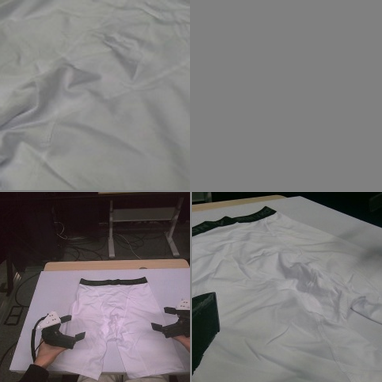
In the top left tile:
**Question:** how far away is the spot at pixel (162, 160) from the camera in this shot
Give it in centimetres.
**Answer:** 19.4 cm

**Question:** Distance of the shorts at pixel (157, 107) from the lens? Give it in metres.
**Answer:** 0.229 m

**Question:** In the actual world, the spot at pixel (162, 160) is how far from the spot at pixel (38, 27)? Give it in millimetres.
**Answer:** 236 mm

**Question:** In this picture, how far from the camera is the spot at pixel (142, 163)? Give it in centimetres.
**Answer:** 19.6 cm

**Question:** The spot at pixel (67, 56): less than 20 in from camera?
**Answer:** yep

